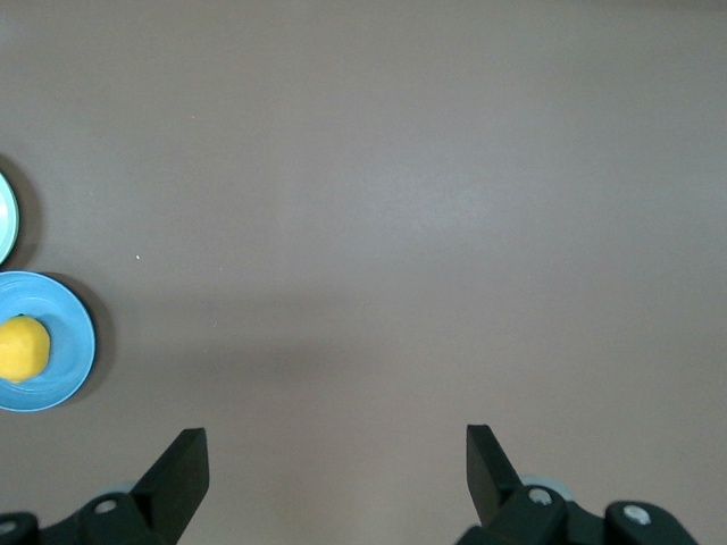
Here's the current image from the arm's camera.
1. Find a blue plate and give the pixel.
(66,342)
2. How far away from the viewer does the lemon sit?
22.5 inches
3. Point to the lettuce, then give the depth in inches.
not in frame
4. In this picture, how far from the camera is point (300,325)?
25.0 inches
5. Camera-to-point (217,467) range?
25.6 inches
